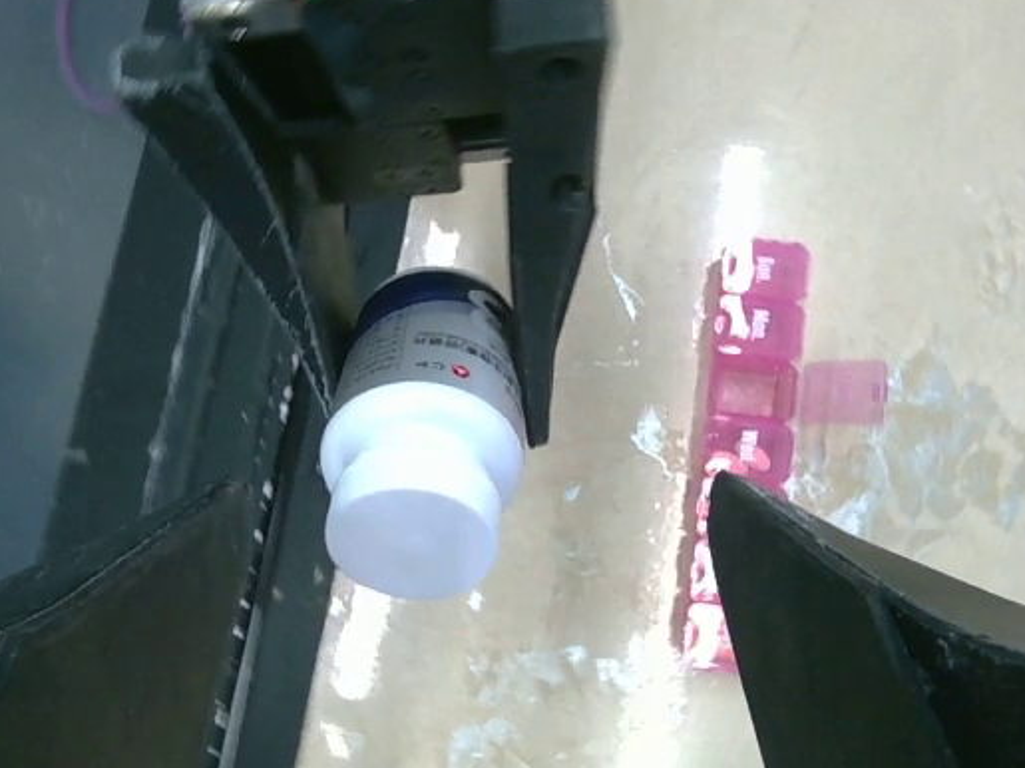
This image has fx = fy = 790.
Edge to edge, how wide is the white bottle? Report lengths in inches.
Answer: 2 inches
Which is nearer in depth, the white bottle or the pink translucent organiser strip at (755, 335)?
A) the white bottle
B) the pink translucent organiser strip
Answer: A
Say how far the pink translucent organiser strip at (755, 335) is from the white cap at (414, 514).
A) 15 inches
B) 33 inches
C) 10 inches
D) 22 inches
Answer: C
